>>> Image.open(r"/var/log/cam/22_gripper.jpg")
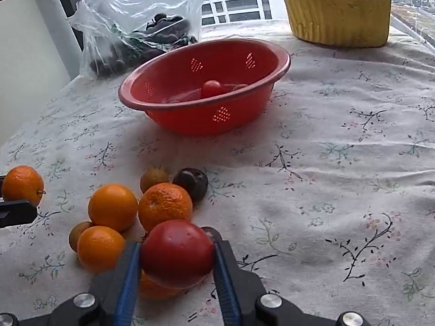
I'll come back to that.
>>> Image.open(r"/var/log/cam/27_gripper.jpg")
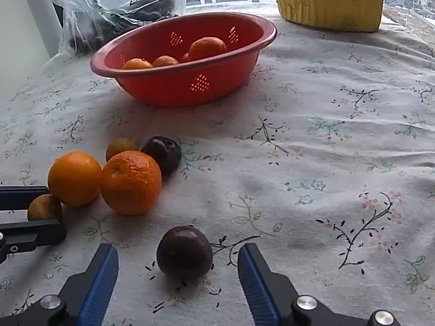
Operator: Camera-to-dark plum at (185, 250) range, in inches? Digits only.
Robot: 5.1
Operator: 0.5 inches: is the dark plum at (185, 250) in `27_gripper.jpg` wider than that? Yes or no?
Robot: Yes.
